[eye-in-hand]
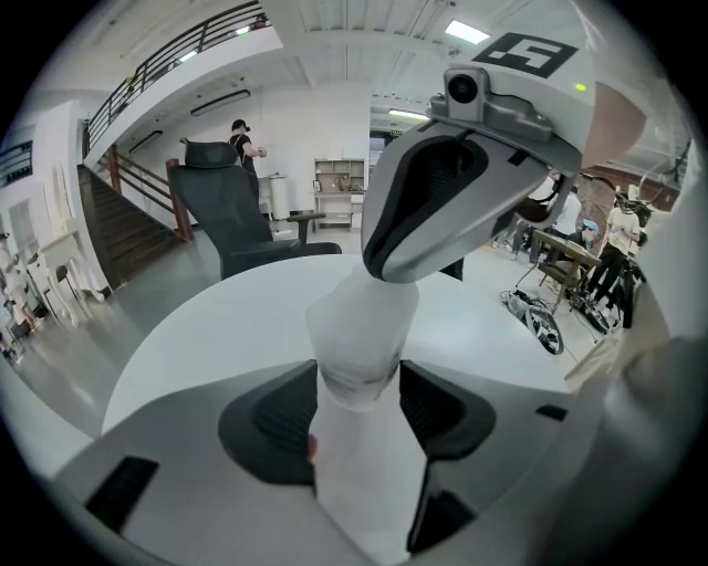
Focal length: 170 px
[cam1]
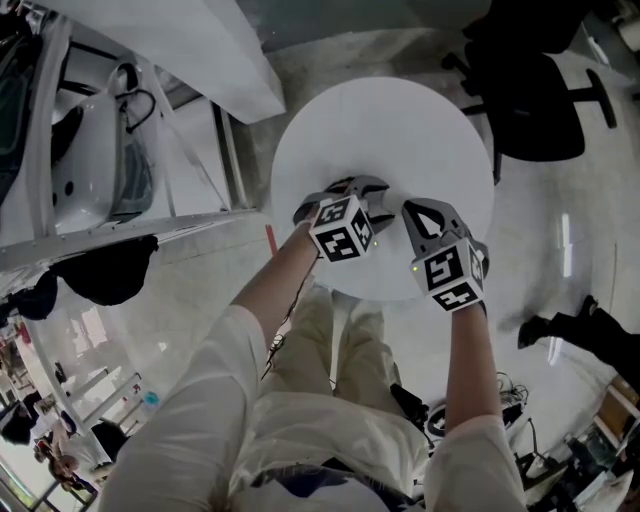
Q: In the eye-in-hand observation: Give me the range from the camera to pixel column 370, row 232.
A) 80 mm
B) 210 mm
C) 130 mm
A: A) 80 mm
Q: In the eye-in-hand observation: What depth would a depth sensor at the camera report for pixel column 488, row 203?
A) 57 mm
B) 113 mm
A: A) 57 mm
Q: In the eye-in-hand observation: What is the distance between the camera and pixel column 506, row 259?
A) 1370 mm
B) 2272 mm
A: B) 2272 mm
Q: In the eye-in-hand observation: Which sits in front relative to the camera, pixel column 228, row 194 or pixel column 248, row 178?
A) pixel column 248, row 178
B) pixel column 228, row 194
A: B) pixel column 228, row 194
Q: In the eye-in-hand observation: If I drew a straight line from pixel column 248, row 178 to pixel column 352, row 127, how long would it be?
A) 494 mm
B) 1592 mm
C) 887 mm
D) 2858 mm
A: D) 2858 mm
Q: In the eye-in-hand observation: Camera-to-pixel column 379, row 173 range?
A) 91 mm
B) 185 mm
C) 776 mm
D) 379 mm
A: A) 91 mm
